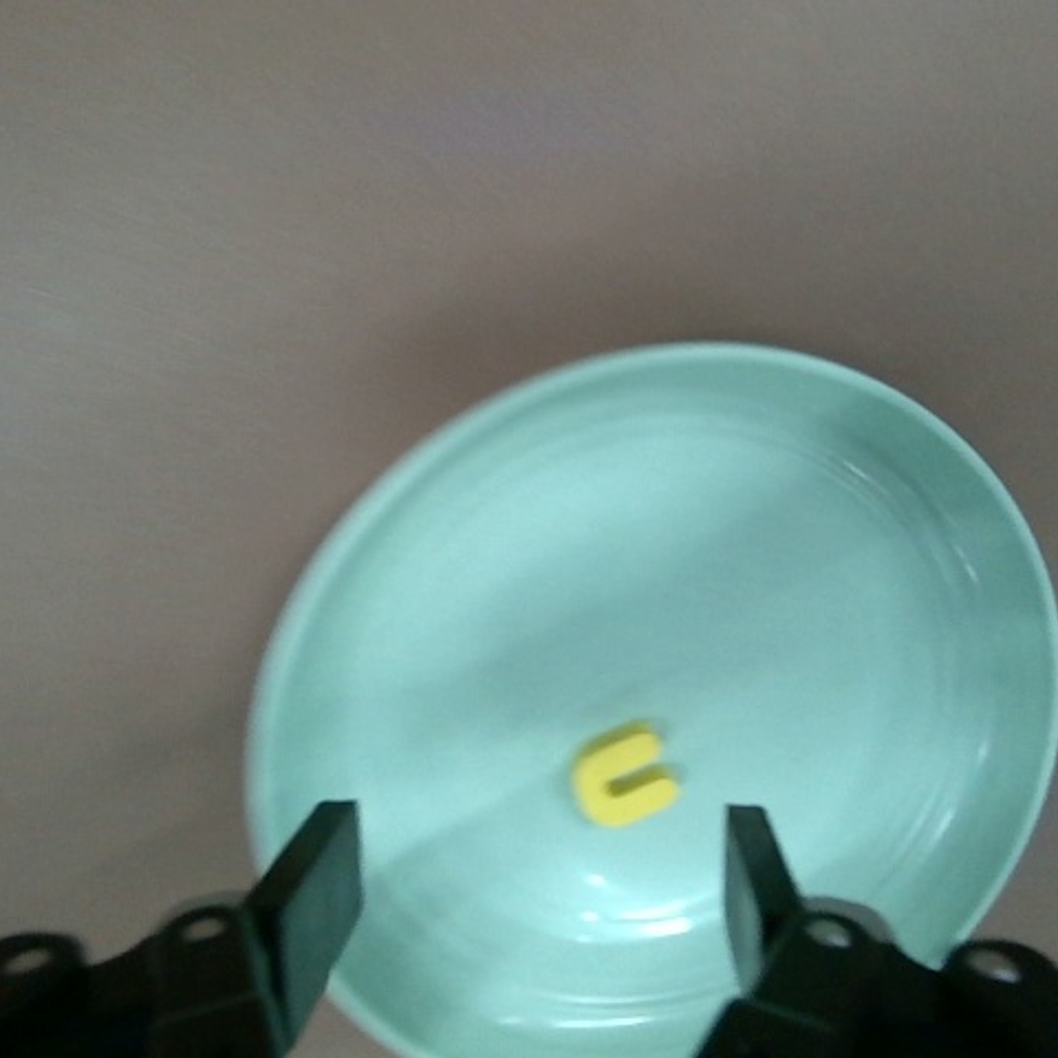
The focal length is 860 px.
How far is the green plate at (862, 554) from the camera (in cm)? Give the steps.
True size ≈ 19.4 cm
Edge pixels: (254, 850), (1041, 557)
Apparent size = √((1041 - 254)² + (850 - 557)²) = 840 px
Depth = focal length × true size / apparent size = 860 × 19.4 / 840 = 19.9 cm
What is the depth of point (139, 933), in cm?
21.3
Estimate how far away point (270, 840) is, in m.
0.185
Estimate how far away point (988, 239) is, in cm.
21.2
